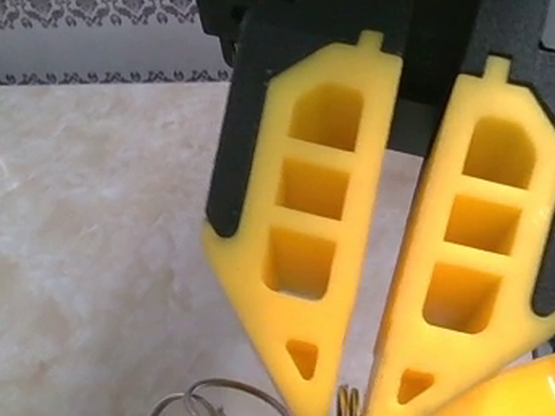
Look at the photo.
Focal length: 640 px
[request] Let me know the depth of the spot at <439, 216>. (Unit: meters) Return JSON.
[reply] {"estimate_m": 0.097}
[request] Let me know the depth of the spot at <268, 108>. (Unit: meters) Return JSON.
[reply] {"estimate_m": 0.102}
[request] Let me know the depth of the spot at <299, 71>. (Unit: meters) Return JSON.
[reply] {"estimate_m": 0.102}
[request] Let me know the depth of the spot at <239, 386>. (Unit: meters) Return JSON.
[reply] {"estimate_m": 0.445}
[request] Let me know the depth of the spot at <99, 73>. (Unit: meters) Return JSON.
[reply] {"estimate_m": 0.859}
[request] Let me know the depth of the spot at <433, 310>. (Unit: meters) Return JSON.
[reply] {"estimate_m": 0.108}
